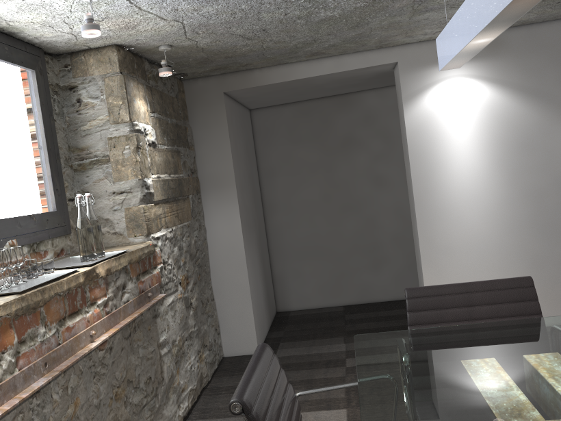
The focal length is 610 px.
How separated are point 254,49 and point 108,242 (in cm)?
153

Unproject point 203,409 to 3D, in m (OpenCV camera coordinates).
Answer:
(-0.47, 1.20, 3.63)

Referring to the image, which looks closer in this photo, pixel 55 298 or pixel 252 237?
pixel 55 298

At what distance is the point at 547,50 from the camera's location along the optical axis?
432 cm

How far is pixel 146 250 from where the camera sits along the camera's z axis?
314 cm

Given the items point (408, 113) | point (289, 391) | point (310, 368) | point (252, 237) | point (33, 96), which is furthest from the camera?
point (252, 237)

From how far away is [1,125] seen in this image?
266 centimetres

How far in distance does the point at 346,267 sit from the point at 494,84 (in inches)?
90.3

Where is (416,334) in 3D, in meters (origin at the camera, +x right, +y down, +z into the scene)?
(0.49, 0.44, 2.19)

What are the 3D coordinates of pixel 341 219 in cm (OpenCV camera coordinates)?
(59, 9, 590)

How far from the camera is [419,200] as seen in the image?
4470 mm

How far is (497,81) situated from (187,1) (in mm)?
2571

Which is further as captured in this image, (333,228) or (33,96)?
(333,228)

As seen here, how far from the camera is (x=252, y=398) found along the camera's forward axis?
4.76 ft

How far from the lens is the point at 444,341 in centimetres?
207

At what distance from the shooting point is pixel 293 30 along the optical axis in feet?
11.5

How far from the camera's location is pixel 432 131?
174 inches

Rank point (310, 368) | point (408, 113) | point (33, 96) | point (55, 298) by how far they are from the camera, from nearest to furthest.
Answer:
point (55, 298) < point (33, 96) < point (310, 368) < point (408, 113)

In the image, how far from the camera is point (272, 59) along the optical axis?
14.0 feet

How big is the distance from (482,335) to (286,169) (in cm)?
397

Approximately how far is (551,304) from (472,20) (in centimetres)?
337

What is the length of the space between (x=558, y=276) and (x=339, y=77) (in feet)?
7.10

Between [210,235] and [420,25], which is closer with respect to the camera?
[420,25]
